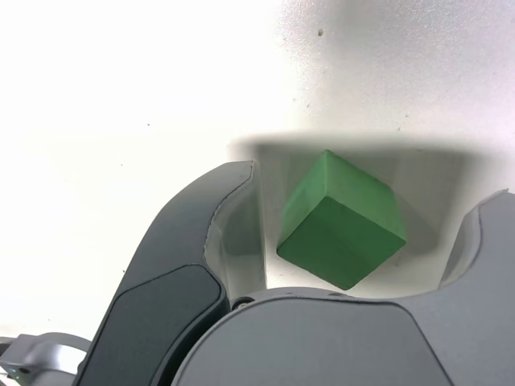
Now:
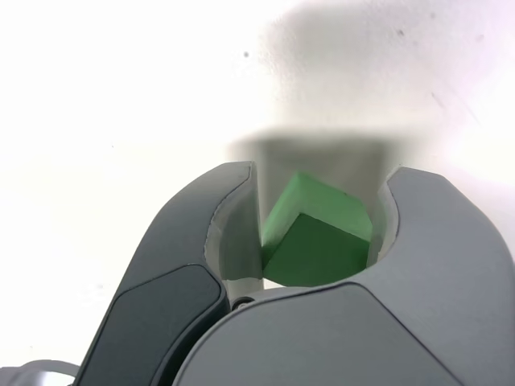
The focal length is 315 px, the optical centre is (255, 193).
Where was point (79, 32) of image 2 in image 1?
out of view
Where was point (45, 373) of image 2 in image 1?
[60, 346]
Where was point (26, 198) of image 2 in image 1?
[52, 175]
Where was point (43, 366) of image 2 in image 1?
[59, 339]
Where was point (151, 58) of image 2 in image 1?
[206, 29]
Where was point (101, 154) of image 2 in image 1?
[136, 136]
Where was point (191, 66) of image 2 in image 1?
[252, 43]
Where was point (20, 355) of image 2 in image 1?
[38, 325]
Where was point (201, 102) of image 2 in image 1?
[258, 87]
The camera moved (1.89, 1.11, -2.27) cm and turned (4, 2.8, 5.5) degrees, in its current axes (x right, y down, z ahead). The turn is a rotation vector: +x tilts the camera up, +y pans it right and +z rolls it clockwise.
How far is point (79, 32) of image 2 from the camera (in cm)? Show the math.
Match in image 1: out of view, so can't triangulate
Depth ≈ 15.4 cm
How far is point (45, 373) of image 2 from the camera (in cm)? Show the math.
Match in image 1: (60, 346)
Lens distortion: small
With the camera's turn undone = (60, 346) rotated by (-4, -2.8, -5.5) degrees = (48, 400)
Disparity in y = 400 − 373 = 27 px
Pixels from centre = 400 − 193 = 207 px
Depth = (focal length × move down − pixels from centre × move ahead) ÷ disparity = (315 × 1.11 − 207 × (-2.27)) ÷ 27 = (349.65 − (-469.89)) ÷ 27 = 819.54 ÷ 27 = 30.4 cm
